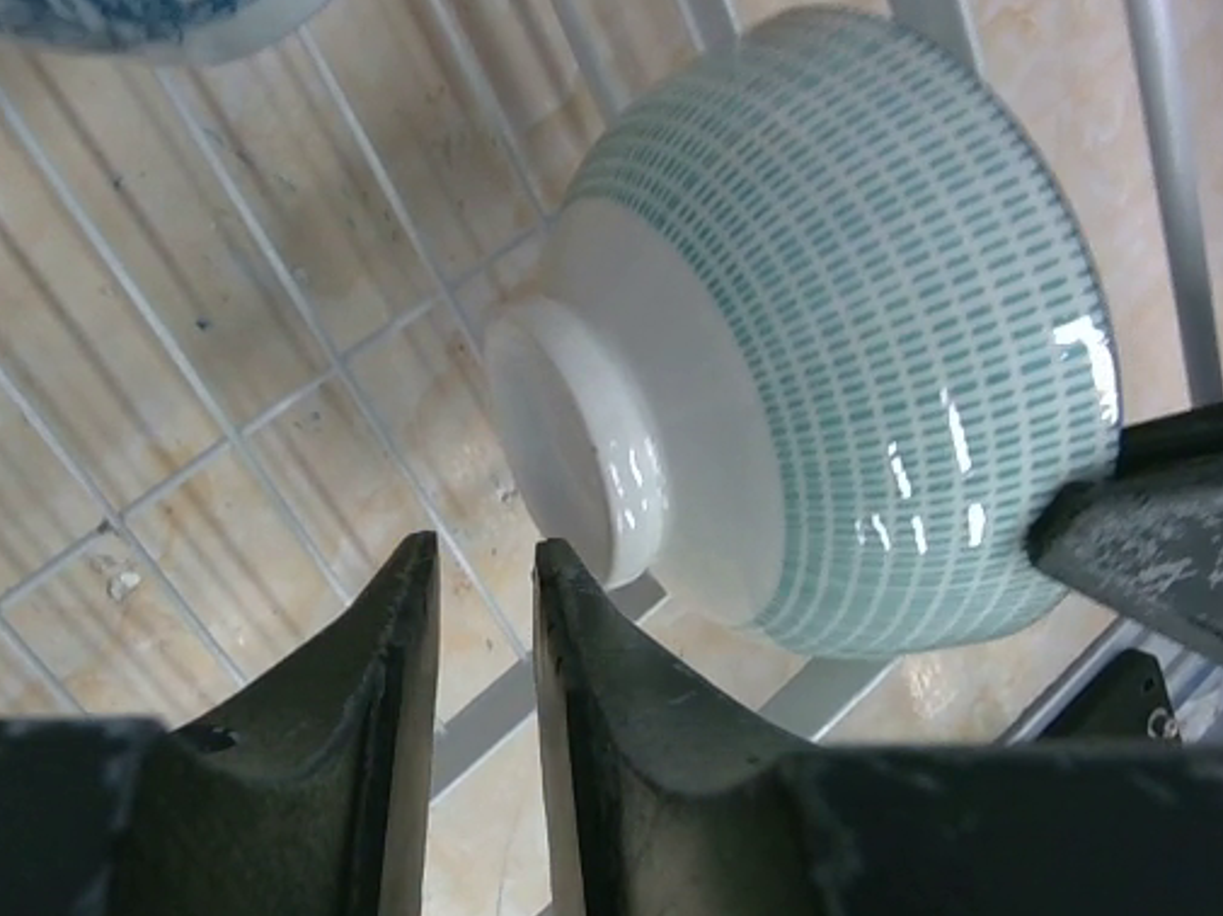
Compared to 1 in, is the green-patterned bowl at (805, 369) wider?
Yes.
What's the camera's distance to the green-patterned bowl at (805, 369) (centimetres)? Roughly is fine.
Maybe 12 cm.
